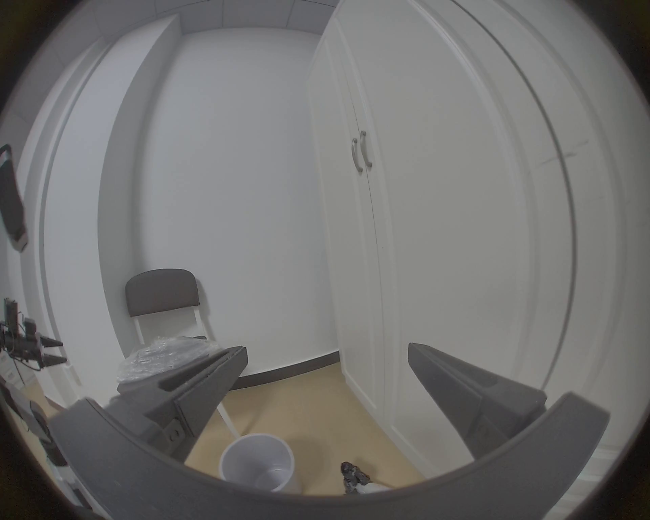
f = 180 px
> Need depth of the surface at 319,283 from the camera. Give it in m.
1.04 m.
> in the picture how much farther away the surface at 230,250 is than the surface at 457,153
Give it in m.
0.65 m.
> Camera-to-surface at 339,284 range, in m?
0.73 m.
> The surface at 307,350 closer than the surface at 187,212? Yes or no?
No.
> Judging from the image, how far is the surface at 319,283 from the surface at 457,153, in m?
0.92 m.
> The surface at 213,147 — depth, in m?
0.77 m.
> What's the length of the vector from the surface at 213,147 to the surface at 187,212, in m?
0.39 m.
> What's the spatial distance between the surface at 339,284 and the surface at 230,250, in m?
0.59 m.
